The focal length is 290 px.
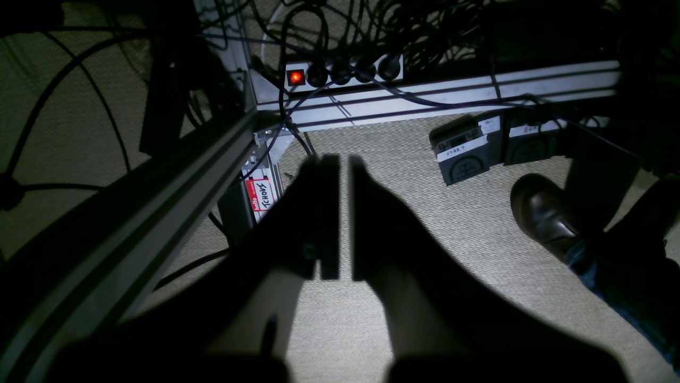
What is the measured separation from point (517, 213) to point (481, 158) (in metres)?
0.21

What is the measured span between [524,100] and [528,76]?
37 millimetres

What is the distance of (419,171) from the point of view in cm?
66.4

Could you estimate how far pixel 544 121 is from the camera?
1.707 ft

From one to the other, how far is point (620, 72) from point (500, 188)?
0.31m

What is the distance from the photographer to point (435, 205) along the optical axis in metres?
0.71

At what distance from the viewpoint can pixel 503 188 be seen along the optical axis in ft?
2.28

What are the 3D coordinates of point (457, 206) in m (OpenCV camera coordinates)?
(0.285, 0.036, 0.712)

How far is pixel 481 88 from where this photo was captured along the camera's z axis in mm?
445

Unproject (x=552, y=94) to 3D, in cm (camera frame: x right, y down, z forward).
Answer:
(33.1, -15.1, 45.2)

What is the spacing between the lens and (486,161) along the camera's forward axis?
0.58m

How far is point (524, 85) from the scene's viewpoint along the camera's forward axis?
0.44 meters

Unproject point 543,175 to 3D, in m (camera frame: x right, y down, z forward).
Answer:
(0.473, -0.039, 0.678)

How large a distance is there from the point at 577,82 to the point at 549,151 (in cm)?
14.4

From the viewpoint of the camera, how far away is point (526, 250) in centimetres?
78.9

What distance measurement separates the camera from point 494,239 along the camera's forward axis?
2.510ft

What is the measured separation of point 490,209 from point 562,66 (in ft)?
1.23

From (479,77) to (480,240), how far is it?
0.47m
